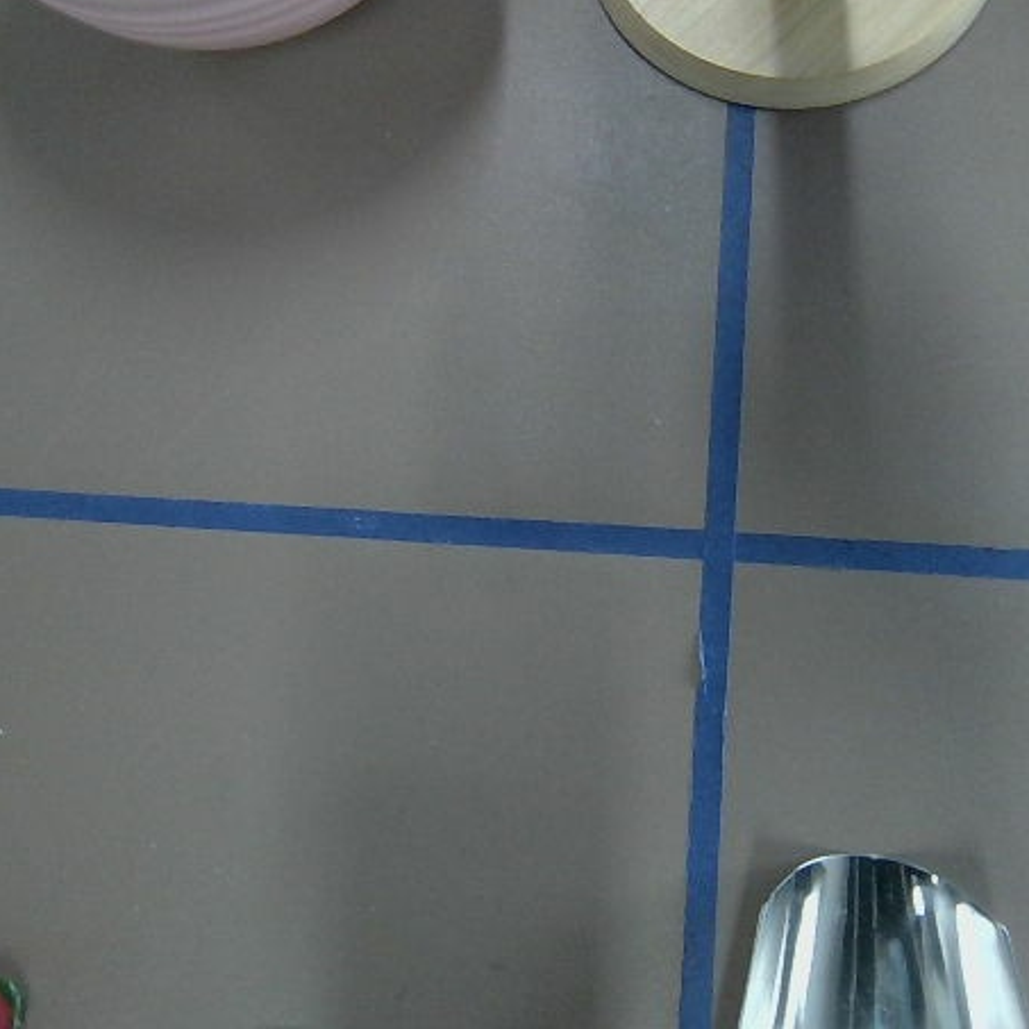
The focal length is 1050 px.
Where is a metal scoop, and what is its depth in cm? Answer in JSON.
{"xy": [868, 943], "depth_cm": 31.4}
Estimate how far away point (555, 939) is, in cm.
33.4
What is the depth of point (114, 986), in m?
0.34
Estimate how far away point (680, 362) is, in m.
0.36
